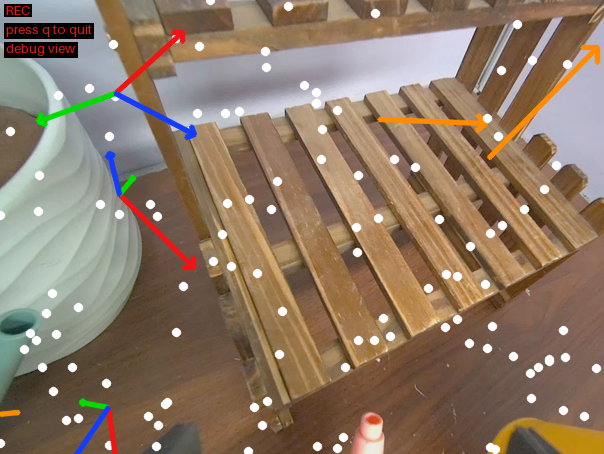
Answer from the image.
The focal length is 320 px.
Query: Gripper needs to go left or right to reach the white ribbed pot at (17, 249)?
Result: left
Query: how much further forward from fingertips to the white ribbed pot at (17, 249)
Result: roughly 109 mm
